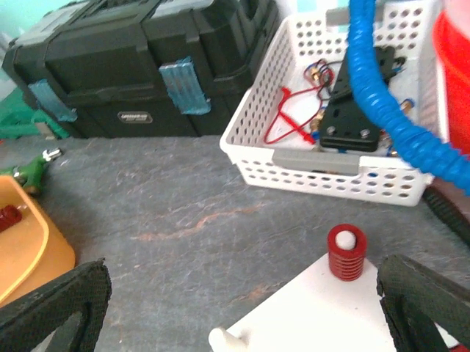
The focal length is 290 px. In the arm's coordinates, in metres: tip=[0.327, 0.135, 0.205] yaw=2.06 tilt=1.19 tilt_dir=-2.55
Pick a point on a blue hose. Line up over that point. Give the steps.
Blue hose: pixel (420, 148)
Spot straight below the gripper: below the image
Offset right in the image: about 0.117 m
Offset up in the image: about 0.115 m
Image right, in the arm's axes = (cos(yaw), sin(yaw)) = (cos(2.06), sin(2.06)) = (-0.470, 0.883)
Image up, in the arm's axes = (-sin(yaw), cos(yaw)) = (-0.883, -0.470)
Move = offset right * image right + offset up * image up = 0.117 * (-0.470, 0.883) + 0.115 * (-0.883, -0.470) = (-0.157, 0.049) m
New position = tip + move = (0.327, 0.135) + (-0.157, 0.049) = (0.170, 0.184) m
Length of the move = sqrt((-0.157)^2 + 0.049^2) = 0.164 m
Lined up before moving (within 0.02 m)? 0.164 >= 0.02, so no
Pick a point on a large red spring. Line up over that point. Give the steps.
Large red spring: pixel (346, 247)
Spot straight below the gripper: below the image
Offset right in the image: about 0.054 m
Offset up in the image: about 0.063 m
Image right, in the arm's axes = (cos(yaw), sin(yaw)) = (cos(2.06), sin(2.06)) = (-0.470, 0.883)
Image up, in the arm's axes = (-sin(yaw), cos(yaw)) = (-0.883, -0.470)
Move = offset right * image right + offset up * image up = 0.054 * (-0.470, 0.883) + 0.063 * (-0.883, -0.470) = (-0.081, 0.018) m
New position = tip + move = (0.327, 0.135) + (-0.081, 0.018) = (0.246, 0.153) m
Length of the move = sqrt((-0.081)^2 + 0.018^2) = 0.083 m
Lined up before moving (within 0.02 m)? 0.083 >= 0.02, so no
